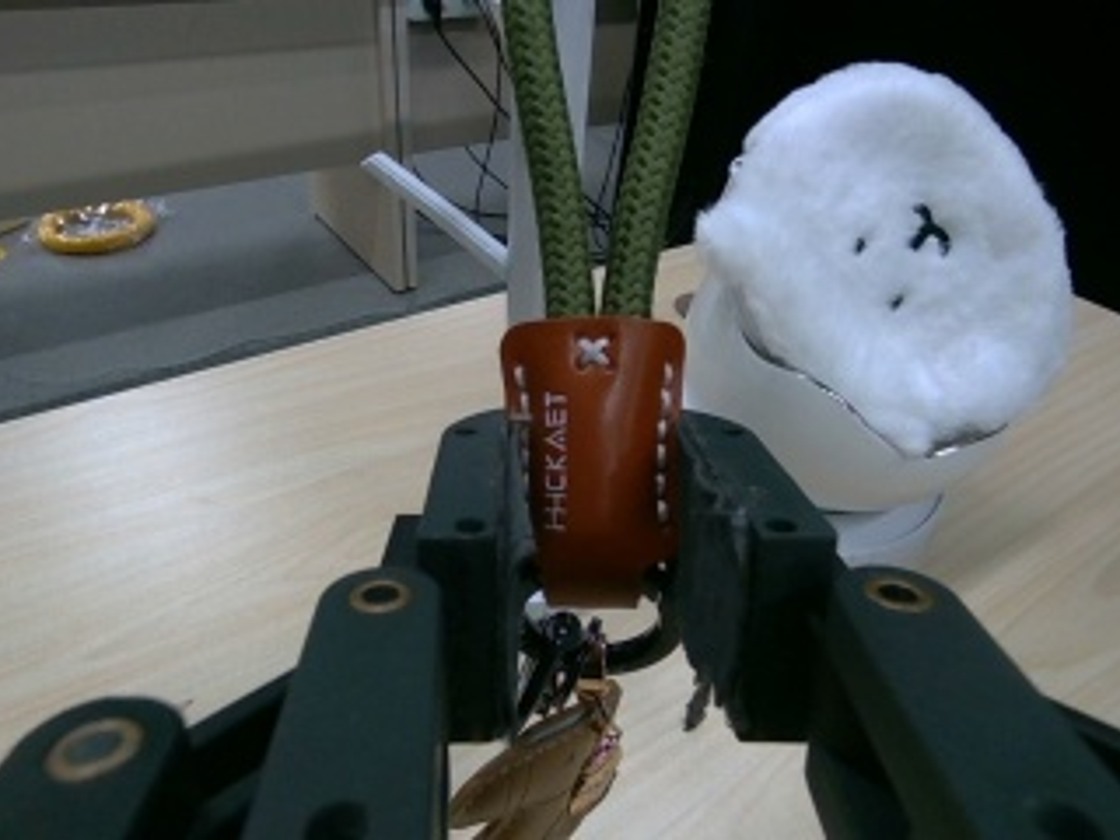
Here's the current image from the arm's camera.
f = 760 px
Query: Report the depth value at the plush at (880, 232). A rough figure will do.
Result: 29 cm
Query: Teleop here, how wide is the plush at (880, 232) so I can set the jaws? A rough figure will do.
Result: 15 cm
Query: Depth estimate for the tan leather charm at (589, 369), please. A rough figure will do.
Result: 10 cm
